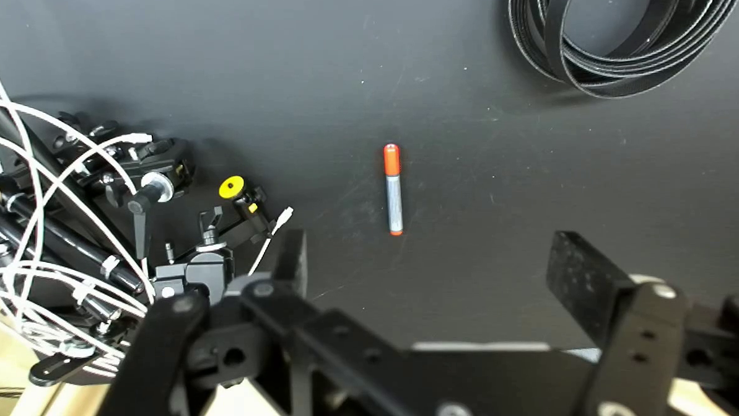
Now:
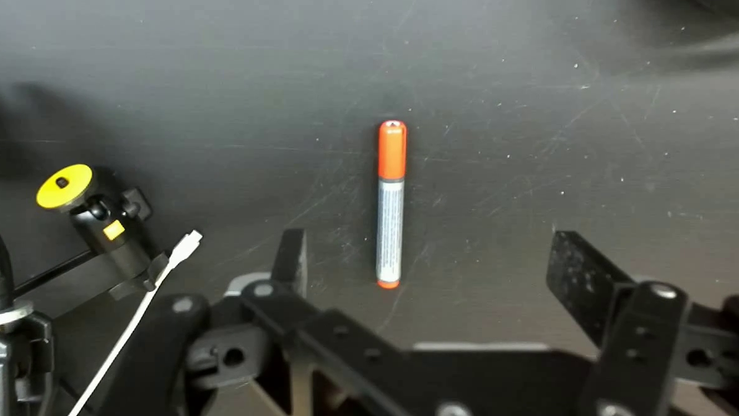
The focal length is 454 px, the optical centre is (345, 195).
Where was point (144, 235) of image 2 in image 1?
[264, 210]
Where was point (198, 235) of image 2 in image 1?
[291, 209]
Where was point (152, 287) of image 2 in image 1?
[270, 237]
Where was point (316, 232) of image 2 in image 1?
[354, 205]
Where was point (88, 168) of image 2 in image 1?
[241, 178]
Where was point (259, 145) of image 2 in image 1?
[321, 160]
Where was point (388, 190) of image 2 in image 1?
[391, 180]
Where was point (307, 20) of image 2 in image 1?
[343, 98]
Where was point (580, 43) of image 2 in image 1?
[488, 97]
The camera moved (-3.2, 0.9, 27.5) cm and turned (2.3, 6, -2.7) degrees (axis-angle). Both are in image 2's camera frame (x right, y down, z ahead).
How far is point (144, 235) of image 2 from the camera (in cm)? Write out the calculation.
In image 1: (264, 210)
Lens distortion: small
Without the rotation = (264, 210) rotated by (-2.3, -6, 2.7) degrees = (213, 224)
Disparity in x = 213 − 144 = 69 px
Pixels from centre = 213 − 345 = -132 px
Depth = (focal length × move right − pixels from centre × move ahead) / disparity = (454 × (-3.2) − (-132) × 27.5) / 69 = (-1452.8 − (-3630)) / 69 = 2177.2 / 69 = 31.6 cm
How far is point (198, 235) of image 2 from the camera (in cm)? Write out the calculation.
In image 1: (291, 209)
Lens distortion: small
Without the rotation = (291, 209) rotated by (-2.3, -6, 2.7) degrees = (241, 224)
Disparity in x = 241 − 198 = 43 px
Pixels from centre = 241 − 345 = -104 px
Depth = (focal length × move right − pixels from centre × move ahead) / disparity = (454 × (-3.2) − (-104) × 27.5) / 43 = (-1452.8 − (-2860)) / 43 = 1407.2 / 43 = 32.7 cm
